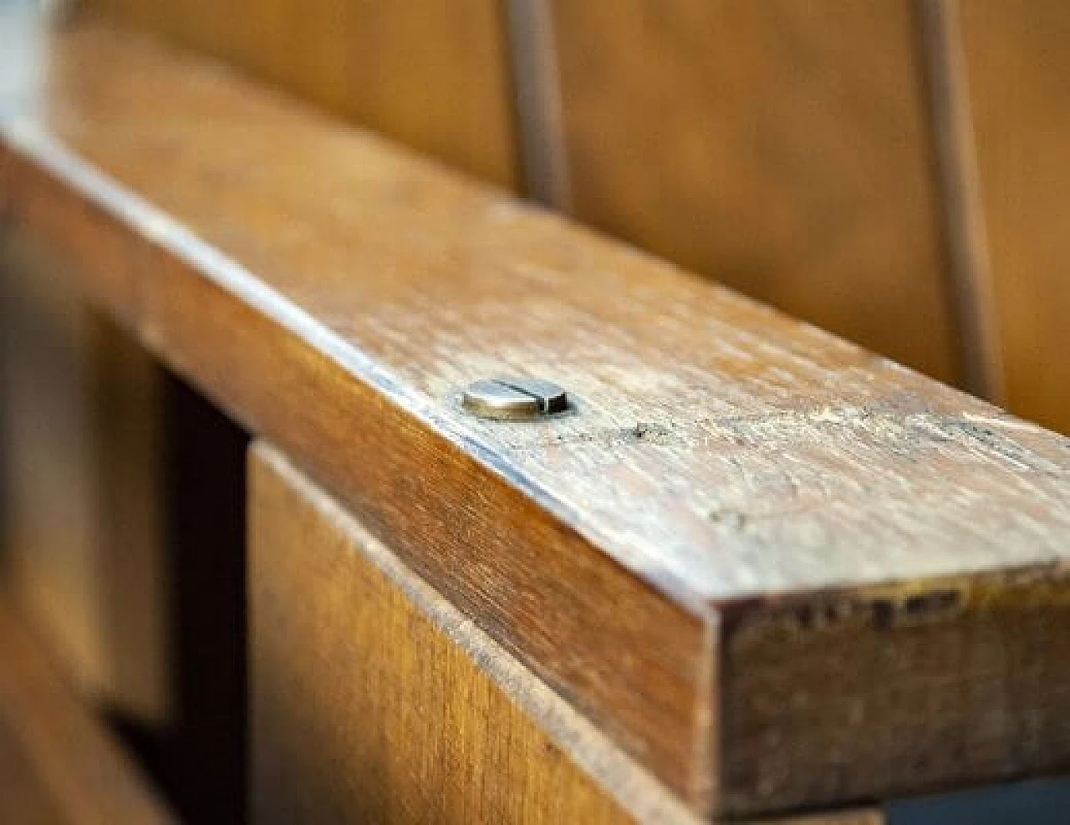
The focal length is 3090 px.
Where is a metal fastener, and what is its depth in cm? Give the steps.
Position in the image: (514, 398)
Endpoints: (461, 399), (568, 399)
Size in the image = 568 - 461 = 107 px
Real size ≈ 1.6 cm
Depth = focal length * real size / size in the image = 3090 * 1.6 / 107 = 46.2 cm
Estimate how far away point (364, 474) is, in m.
0.489
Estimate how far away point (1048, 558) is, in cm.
40.1
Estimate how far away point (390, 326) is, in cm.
52.5
